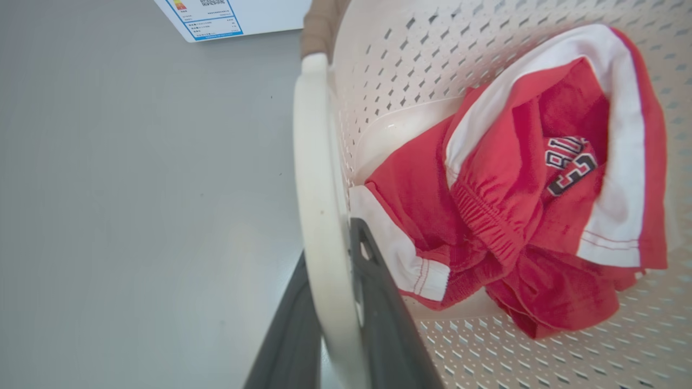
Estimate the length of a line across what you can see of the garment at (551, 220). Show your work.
Real span ≈ 17.7 cm
Edges: (467, 91), (612, 313)
Apparent span = √((612 − 467)² + (313 − 91)²) = 265 px
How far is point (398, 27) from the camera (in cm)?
12.9
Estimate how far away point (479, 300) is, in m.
0.202
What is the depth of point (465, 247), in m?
0.181
